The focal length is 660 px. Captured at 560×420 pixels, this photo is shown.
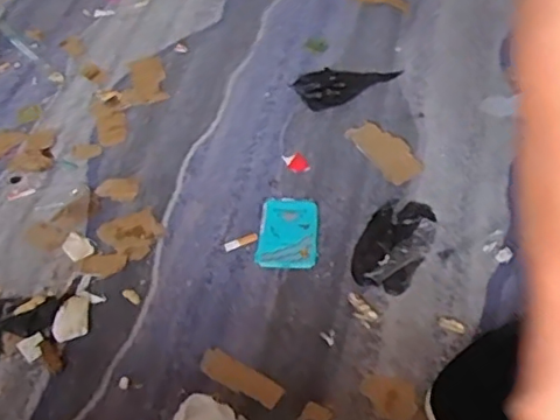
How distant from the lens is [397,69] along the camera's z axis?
1.033 m

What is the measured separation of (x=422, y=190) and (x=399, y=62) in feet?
0.819

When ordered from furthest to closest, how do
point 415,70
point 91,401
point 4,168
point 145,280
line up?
point 415,70, point 4,168, point 145,280, point 91,401

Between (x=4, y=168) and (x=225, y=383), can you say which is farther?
(x=4, y=168)

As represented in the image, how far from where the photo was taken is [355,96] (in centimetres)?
100.4

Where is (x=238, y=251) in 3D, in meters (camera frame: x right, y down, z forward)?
(-0.053, 0.053, 0.849)

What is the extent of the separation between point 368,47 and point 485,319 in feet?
1.624

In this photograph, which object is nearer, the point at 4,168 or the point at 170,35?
the point at 4,168

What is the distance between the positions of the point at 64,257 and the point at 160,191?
159mm

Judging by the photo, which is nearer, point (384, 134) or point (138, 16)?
point (384, 134)

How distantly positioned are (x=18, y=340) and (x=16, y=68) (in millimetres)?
484

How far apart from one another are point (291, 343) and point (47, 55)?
642mm

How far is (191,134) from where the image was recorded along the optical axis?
3.186 feet

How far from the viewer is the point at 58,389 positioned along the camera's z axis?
2.439 ft

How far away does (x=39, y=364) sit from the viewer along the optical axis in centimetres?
75.8

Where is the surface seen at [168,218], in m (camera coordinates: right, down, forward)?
(-0.150, 0.012, 0.892)

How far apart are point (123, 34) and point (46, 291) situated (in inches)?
18.99

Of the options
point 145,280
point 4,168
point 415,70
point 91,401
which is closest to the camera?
point 91,401

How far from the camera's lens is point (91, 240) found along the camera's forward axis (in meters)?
0.860

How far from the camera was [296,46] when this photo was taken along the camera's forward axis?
1081 mm

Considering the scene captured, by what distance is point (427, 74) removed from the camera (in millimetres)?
1020

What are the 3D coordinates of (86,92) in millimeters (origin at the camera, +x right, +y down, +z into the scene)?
(-297, -180, 1023)

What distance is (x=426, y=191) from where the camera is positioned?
35.21 inches
